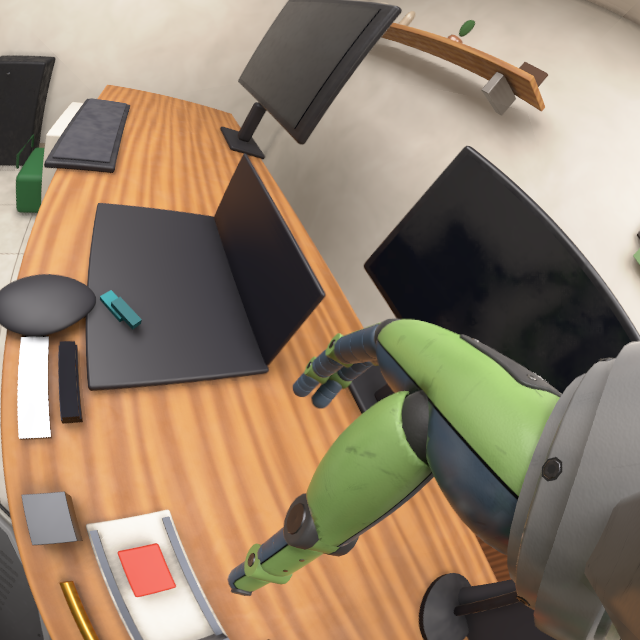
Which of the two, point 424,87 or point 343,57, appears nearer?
point 343,57

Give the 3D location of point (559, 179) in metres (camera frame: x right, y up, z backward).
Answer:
(0.971, 0.570, -0.885)

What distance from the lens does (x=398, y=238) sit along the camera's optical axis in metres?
0.601

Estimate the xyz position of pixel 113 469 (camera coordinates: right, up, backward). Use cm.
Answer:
(-27.5, -19.9, -31.0)

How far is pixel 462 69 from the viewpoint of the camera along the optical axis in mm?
1117

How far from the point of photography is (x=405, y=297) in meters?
0.593

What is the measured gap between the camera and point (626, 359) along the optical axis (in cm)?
3.3

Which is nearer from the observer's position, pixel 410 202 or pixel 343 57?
pixel 343 57

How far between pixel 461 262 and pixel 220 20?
2356 millimetres

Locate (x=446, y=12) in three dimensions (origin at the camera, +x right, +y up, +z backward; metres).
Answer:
(0.776, 1.886, -1.082)

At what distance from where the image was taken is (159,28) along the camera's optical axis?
3.909 feet

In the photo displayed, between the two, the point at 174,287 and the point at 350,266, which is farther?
the point at 350,266

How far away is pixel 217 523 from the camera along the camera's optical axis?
0.343m

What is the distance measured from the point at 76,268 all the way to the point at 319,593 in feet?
2.283

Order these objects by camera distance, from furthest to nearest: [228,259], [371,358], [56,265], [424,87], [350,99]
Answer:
[350,99] > [424,87] > [228,259] > [56,265] > [371,358]

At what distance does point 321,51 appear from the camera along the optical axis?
0.800 m

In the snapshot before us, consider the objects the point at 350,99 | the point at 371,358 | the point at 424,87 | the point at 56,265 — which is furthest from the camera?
the point at 350,99

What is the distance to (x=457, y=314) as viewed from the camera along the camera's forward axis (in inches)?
20.07

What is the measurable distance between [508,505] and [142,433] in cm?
45.2

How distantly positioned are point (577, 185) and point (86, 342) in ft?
5.120

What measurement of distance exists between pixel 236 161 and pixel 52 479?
1208 mm

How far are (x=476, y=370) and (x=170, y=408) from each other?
0.455 meters

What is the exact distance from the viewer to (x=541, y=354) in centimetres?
39.4
